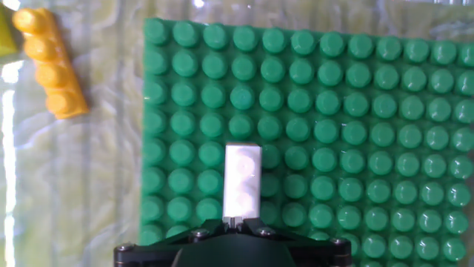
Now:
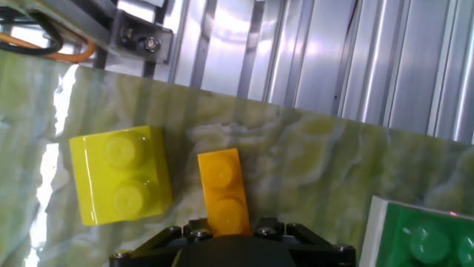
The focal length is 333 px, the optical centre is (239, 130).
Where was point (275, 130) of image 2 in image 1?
out of view
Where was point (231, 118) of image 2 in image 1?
out of view
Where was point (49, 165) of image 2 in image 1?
out of view
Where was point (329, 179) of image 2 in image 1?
[124, 21]
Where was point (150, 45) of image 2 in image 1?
out of view
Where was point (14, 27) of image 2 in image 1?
out of view
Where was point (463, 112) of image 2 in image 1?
out of view
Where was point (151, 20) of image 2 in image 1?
out of view
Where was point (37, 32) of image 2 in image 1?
out of view
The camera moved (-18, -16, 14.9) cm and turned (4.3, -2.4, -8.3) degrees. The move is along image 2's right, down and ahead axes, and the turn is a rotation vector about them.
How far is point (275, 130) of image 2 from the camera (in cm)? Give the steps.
Same point in image 1: out of view, so can't triangulate
Depth ≈ 27.6 cm
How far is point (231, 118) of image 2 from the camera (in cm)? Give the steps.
Same point in image 1: out of view, so can't triangulate
Depth ≈ 27.6 cm
